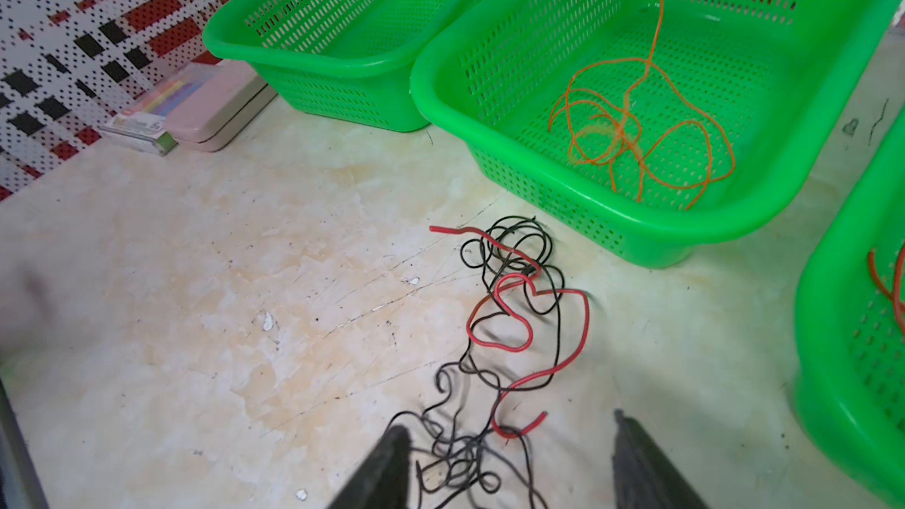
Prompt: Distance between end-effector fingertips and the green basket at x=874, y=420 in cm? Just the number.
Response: 12.8

